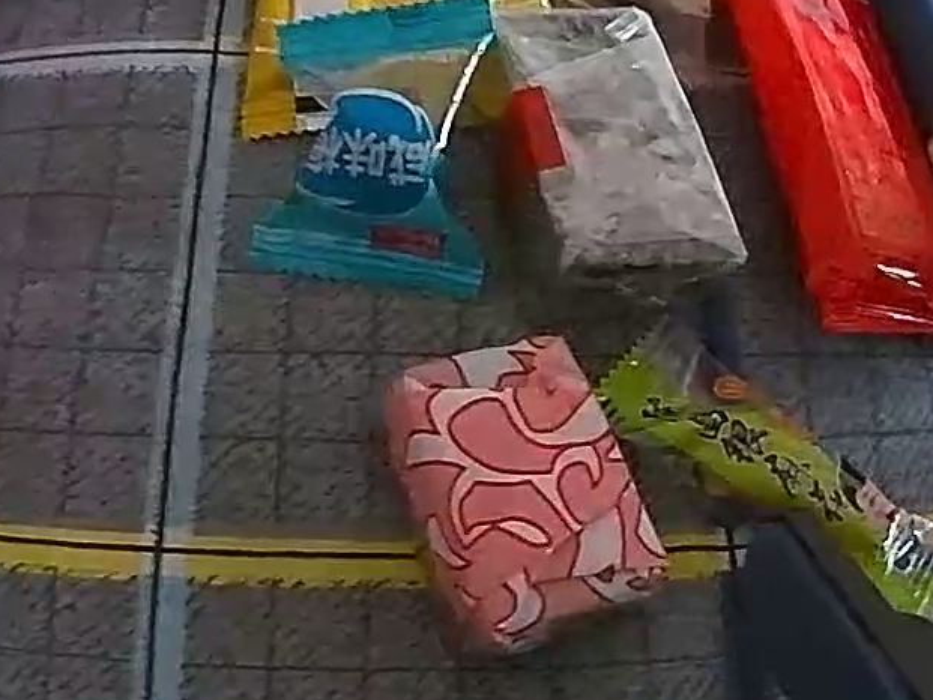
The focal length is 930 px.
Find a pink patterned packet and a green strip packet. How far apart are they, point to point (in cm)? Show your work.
Pink patterned packet: pixel (505, 454), depth ~ 13.9 cm
Green strip packet: pixel (664, 394), depth ~ 16.3 cm
Gap in the image plane ~ 3.4 cm
Depth gap = 16.3 - 13.9 = 2.4 cm
Distance = sqrt(gap in the image plane**2 + depth gap**2) = sqrt(3.4**2 + 2.4**2) = 4.2 cm
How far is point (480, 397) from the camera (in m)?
0.144
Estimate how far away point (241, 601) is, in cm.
15.0
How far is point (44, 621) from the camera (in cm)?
14.7
